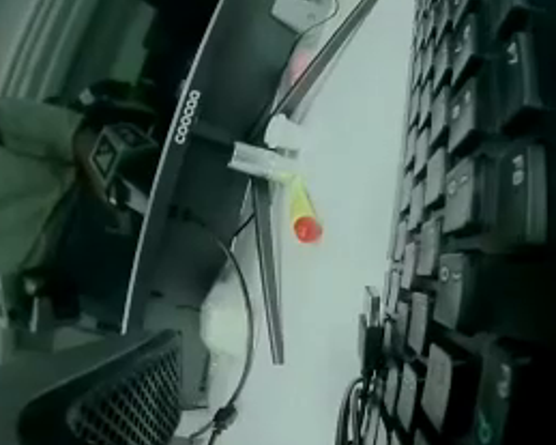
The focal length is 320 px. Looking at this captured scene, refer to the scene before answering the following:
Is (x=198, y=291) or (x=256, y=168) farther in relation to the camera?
(x=198, y=291)

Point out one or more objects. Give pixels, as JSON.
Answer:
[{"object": "keyboard", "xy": [524, 153]}]

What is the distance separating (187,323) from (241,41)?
31.3cm

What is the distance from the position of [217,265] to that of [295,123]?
0.599 ft

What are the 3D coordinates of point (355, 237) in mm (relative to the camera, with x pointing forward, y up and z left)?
(202, -10, -48)

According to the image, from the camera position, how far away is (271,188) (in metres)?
0.335

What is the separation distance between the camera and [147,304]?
11.04 inches

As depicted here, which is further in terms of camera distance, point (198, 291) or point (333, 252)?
point (198, 291)

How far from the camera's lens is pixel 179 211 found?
29.2cm

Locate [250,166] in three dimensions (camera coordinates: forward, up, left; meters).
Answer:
(0.294, 0.050, 0.026)

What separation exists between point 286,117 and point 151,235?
168mm

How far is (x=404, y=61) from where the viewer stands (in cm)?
18.2

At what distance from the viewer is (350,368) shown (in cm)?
18.4

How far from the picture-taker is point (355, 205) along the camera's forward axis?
208 mm

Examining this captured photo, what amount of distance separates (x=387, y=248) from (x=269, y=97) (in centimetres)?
27.3

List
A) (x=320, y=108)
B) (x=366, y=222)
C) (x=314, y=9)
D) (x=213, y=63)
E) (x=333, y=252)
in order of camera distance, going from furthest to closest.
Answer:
(x=314, y=9)
(x=320, y=108)
(x=213, y=63)
(x=333, y=252)
(x=366, y=222)

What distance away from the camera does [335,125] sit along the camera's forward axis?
0.251 m

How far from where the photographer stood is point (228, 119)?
338mm
